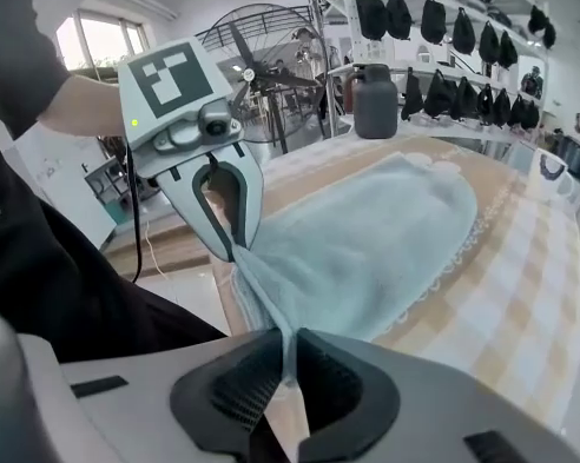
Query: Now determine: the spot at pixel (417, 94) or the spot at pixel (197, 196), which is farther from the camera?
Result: spot at pixel (417, 94)
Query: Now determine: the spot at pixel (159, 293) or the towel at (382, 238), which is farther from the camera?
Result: spot at pixel (159, 293)
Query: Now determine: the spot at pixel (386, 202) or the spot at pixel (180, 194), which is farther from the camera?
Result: spot at pixel (386, 202)
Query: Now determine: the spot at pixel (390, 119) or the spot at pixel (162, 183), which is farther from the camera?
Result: spot at pixel (390, 119)
